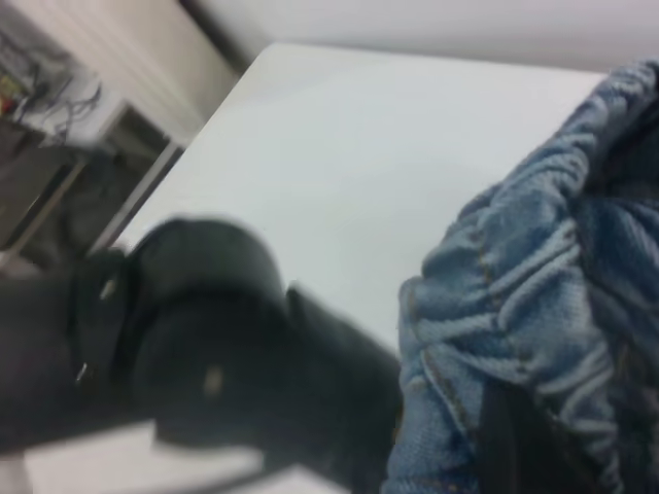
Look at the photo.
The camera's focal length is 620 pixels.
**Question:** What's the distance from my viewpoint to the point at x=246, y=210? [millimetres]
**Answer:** 667

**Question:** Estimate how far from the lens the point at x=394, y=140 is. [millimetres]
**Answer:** 565

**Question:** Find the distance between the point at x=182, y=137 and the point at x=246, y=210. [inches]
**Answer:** 14.2

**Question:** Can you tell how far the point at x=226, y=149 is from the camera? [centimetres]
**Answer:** 76.4

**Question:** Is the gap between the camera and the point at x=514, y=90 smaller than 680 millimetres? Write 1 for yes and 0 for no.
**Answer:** 1

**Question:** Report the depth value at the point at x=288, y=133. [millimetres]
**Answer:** 689

